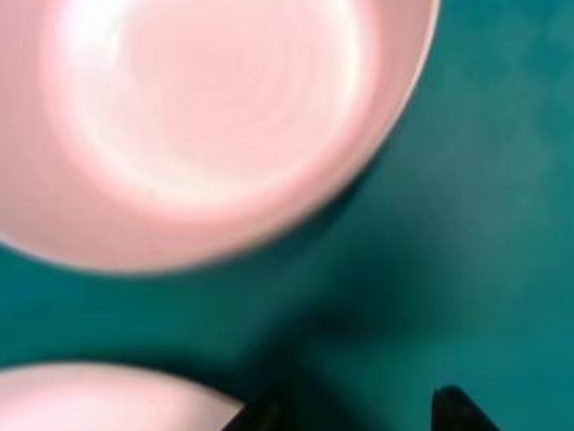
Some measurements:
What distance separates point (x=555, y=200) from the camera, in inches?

~5.2 in.

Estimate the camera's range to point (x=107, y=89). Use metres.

~0.151 m.

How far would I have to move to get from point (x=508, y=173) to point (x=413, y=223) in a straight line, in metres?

~0.029 m.

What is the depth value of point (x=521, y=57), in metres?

~0.137 m.

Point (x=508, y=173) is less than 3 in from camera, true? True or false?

False.

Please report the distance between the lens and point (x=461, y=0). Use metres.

~0.141 m.

